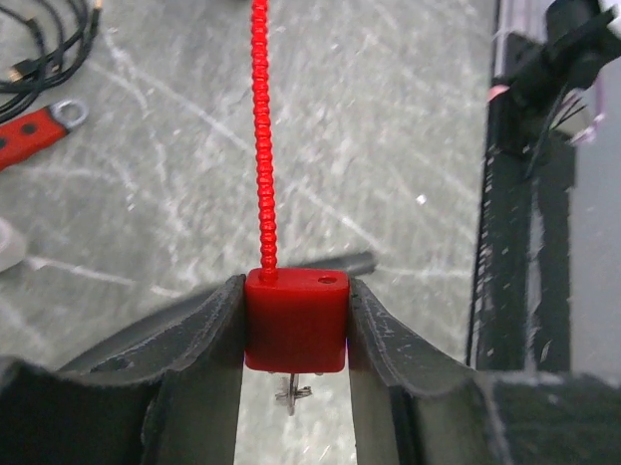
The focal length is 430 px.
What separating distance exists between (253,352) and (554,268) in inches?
18.44

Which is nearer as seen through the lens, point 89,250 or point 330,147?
point 89,250

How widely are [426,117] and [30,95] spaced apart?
1.398ft

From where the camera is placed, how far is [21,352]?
1.166ft

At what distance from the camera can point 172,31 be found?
1.595 ft

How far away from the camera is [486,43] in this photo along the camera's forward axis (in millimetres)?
593

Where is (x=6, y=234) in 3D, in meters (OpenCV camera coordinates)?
(-0.238, 0.002, 0.338)

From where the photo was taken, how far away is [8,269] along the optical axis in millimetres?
374

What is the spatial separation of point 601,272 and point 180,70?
543mm

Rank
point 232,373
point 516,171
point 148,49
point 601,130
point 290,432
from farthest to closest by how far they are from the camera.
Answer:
1. point 601,130
2. point 516,171
3. point 148,49
4. point 290,432
5. point 232,373

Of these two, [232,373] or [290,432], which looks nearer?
[232,373]

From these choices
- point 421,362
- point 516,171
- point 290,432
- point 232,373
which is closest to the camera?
point 421,362

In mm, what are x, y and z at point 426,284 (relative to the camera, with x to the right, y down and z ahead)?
(123, 55, 455)

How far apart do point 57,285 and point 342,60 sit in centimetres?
39.5

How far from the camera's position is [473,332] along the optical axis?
1.475 ft

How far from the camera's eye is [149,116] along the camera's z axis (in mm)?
447

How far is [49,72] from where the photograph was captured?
429mm

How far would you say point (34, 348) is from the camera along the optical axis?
35.8cm

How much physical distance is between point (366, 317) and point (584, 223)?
535mm

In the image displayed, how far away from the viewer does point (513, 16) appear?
0.617 m

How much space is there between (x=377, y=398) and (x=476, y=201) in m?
0.473

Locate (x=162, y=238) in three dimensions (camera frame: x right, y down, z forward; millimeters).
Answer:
(-140, 6, 410)

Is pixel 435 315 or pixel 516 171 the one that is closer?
pixel 435 315
